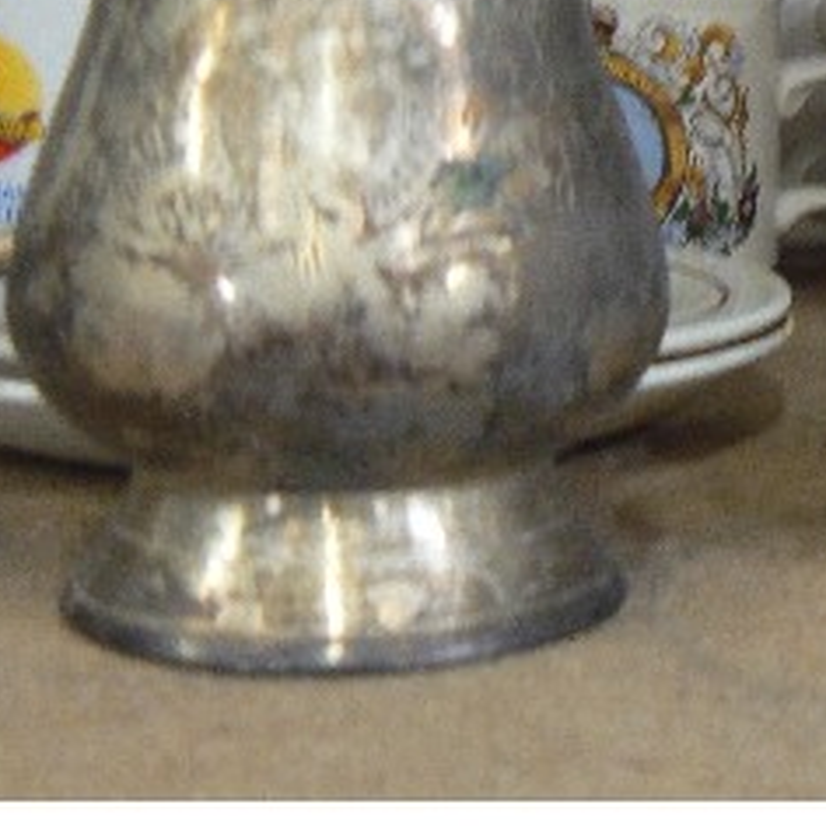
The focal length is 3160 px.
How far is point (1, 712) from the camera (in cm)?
46.1
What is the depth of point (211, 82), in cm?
47.4
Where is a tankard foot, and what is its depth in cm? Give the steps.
Location: (341, 575)
Edges: (68, 582), (614, 568)
Span in the image = √((614 − 68)² + (582 − 568)²) = 546 px
Real span ≈ 8.4 cm
Distance from the camera = focal length × real span ÷ span in the image = 3160 × 8.4 ÷ 546 = 48.6 cm
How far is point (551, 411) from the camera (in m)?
0.48
